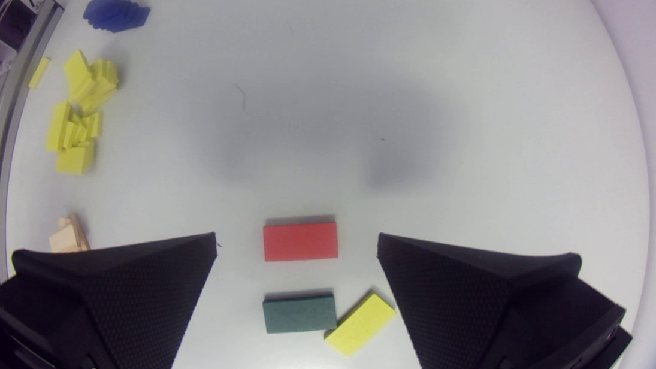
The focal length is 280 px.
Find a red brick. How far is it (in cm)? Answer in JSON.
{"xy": [300, 240], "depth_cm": 15.1}
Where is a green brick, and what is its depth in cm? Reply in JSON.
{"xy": [300, 312], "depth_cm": 14.3}
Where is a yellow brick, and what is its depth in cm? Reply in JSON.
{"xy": [359, 324], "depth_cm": 13.9}
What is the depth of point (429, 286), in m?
0.070
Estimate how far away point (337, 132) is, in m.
0.166
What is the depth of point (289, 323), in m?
0.142
